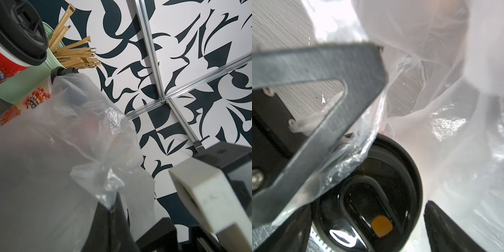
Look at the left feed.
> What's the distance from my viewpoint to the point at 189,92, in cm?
90.7 cm
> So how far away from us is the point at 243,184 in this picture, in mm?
81 mm
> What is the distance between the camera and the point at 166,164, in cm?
78.1 cm
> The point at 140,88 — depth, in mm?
823 mm
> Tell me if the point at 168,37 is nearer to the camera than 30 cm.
no
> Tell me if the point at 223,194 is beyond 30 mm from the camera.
yes
